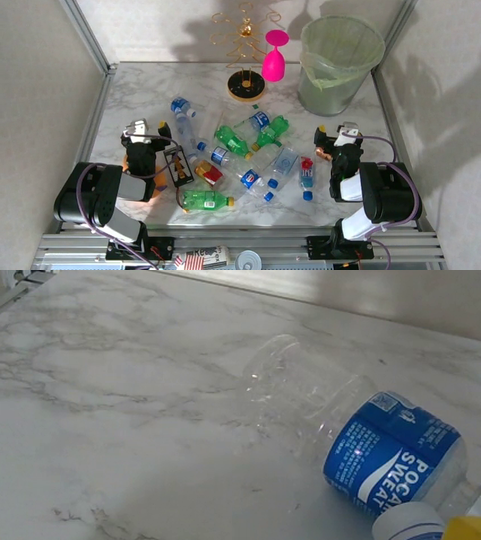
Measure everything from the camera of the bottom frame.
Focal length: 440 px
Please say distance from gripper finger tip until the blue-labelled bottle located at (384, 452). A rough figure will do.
around 15 cm
